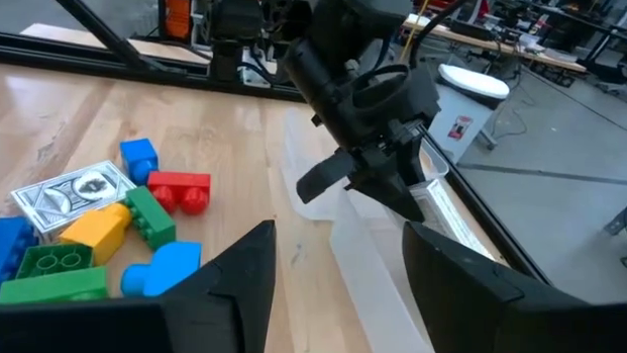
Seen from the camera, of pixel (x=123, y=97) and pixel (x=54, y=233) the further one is pixel (x=123, y=97).
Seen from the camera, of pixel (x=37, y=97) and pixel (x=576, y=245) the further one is pixel (x=576, y=245).
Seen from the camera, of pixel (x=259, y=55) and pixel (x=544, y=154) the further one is pixel (x=544, y=154).
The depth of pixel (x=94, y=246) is 27.1 centimeters.
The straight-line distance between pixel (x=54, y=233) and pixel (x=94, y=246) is 4.9 centimeters.
